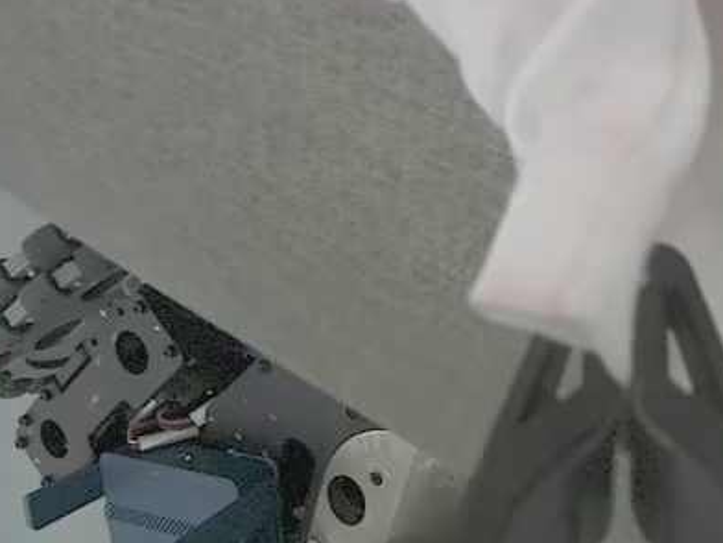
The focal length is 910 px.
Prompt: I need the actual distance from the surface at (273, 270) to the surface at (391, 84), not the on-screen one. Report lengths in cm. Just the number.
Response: 5.0

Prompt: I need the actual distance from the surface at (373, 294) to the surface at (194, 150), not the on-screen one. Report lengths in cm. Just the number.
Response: 4.5

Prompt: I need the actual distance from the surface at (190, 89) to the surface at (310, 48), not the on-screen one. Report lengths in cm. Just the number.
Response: 3.2

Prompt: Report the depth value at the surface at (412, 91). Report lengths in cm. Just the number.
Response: 14.5

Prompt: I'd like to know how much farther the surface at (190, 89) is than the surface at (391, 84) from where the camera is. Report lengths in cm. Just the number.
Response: 3.1

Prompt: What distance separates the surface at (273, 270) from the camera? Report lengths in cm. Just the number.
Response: 18.3

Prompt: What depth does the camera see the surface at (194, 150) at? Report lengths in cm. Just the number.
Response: 18.3

